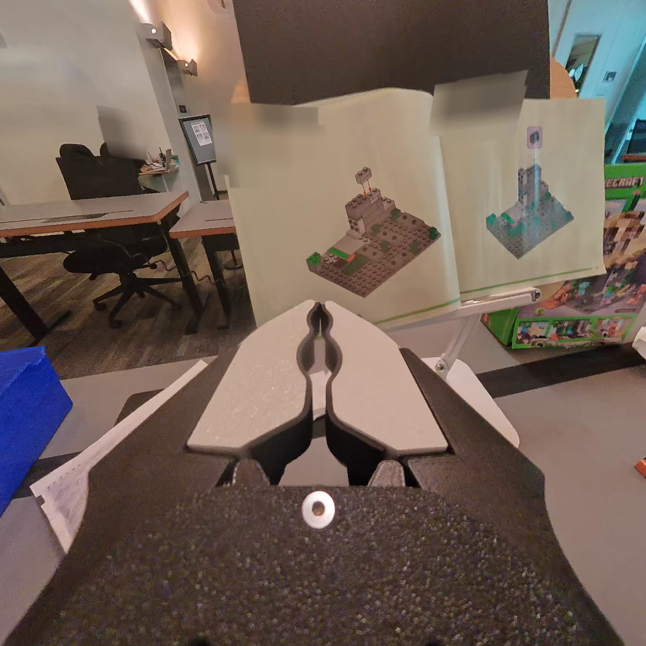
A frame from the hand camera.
viewer distance to point (194, 296):
187.5 cm
point (211, 293) vs point (564, 393) farther:
point (211, 293)
viewer distance to point (98, 8):
281.8 cm
depth reading for the white stand at (489, 304):
26.1 cm
farther from lens, point (637, 333) or the open instruction booklet at (402, 195):
point (637, 333)
range the white stand at (489, 304) to the blue bin at (24, 412):
53.5 cm
farther item, point (609, 10) vs the blue bin at (24, 412):
point (609, 10)
